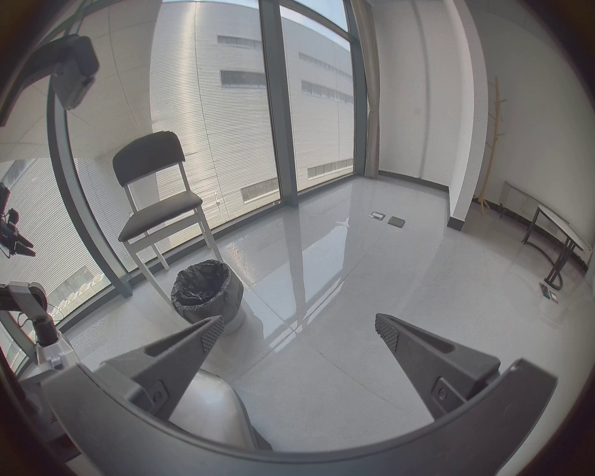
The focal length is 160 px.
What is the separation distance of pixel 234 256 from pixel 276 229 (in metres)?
0.373

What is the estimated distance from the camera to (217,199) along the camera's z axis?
1.123 meters

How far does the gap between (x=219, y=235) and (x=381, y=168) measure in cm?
249.9

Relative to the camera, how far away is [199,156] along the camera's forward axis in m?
0.913

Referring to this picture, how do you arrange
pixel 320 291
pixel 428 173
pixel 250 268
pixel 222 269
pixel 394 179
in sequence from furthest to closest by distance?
pixel 394 179
pixel 428 173
pixel 250 268
pixel 320 291
pixel 222 269

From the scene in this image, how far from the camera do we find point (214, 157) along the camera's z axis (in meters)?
0.990

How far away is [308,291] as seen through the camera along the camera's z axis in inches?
28.57

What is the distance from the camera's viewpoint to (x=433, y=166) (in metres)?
1.735

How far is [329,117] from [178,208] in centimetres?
185.9

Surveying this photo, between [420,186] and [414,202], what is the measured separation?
79.0cm

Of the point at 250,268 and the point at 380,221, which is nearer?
the point at 250,268

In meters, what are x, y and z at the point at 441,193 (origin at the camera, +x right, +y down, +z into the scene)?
(1.970, -0.613, 1.680)

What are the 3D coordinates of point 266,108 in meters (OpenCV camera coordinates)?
(-0.255, -1.072, 1.085)

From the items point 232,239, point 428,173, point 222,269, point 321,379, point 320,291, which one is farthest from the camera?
point 428,173

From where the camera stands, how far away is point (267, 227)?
1.244 meters

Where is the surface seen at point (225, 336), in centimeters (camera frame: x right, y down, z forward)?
(-29.5, 40.1, 55.7)

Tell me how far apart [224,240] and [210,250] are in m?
0.139

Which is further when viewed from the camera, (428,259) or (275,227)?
(275,227)

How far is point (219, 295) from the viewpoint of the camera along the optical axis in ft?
1.448

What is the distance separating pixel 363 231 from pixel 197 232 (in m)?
1.220

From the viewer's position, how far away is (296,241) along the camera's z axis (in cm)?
105.9

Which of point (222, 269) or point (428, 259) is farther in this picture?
point (428, 259)

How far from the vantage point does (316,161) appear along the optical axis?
66.75 inches
